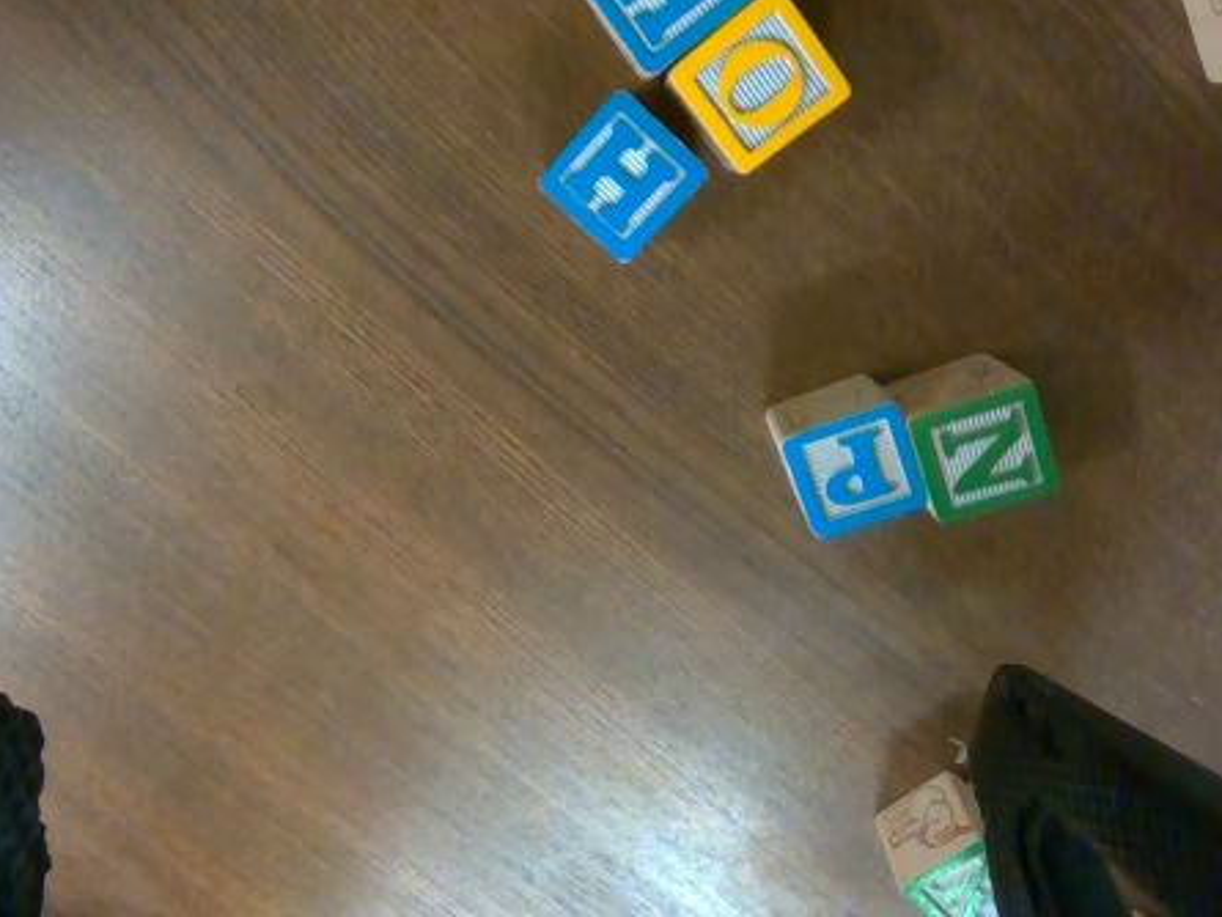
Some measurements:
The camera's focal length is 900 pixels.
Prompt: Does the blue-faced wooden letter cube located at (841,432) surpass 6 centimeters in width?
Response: No.

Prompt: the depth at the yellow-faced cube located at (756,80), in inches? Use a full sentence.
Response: Measured from the camera, the yellow-faced cube located at (756,80) is 8.1 inches away.

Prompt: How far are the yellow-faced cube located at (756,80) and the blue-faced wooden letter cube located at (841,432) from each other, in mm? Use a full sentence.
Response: distance from the yellow-faced cube located at (756,80) to the blue-faced wooden letter cube located at (841,432) is roughly 88 millimeters

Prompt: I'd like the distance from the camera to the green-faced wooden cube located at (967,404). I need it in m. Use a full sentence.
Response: In camera coordinates, the green-faced wooden cube located at (967,404) has a depth of 0.217 meters.

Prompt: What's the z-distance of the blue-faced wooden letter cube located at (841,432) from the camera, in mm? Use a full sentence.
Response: Along the camera's viewing axis, the blue-faced wooden letter cube located at (841,432) is 224 millimeters out.

